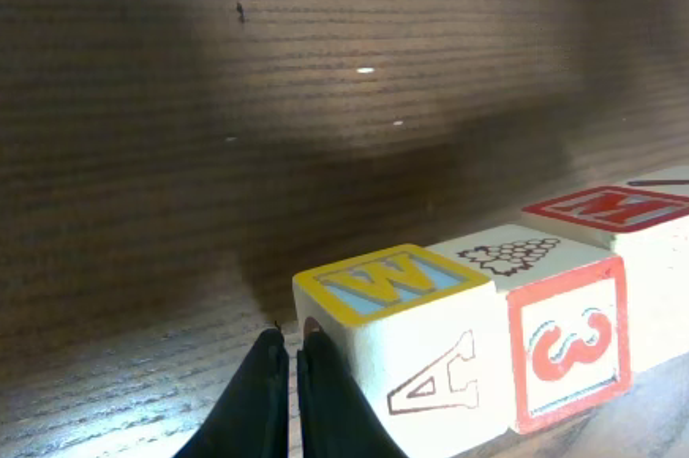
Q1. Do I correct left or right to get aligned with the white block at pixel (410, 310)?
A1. right

